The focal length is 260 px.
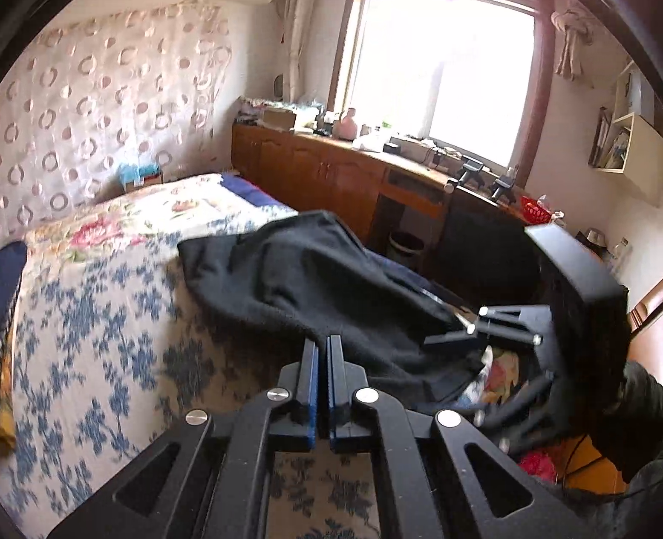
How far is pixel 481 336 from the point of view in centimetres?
17.1

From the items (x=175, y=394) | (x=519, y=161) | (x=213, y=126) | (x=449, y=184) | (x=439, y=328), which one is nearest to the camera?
(x=175, y=394)

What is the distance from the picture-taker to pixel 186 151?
1690mm

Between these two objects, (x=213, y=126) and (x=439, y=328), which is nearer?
(x=439, y=328)

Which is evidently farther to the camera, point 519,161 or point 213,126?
point 213,126

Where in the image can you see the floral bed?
(95, 317)

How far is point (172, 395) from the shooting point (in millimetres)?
178

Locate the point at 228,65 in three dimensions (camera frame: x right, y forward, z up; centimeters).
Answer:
(-79.9, 150.7, 164.0)

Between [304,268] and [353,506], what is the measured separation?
0.791 ft

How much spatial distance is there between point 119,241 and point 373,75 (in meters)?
1.875

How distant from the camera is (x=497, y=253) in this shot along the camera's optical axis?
27.05 inches

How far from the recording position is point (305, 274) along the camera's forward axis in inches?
11.43

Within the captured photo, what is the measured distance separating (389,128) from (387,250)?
2.621 ft

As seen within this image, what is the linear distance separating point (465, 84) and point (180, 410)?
1.887 metres

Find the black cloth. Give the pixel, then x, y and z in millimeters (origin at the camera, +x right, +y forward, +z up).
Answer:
(312, 283), at (-21, 286, -15)

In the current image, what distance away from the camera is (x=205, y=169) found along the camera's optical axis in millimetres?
1898

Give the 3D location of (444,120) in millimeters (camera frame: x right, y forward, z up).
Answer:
(725, 1381, 958)

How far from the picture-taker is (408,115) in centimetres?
150.3

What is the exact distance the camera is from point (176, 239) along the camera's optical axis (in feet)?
1.179
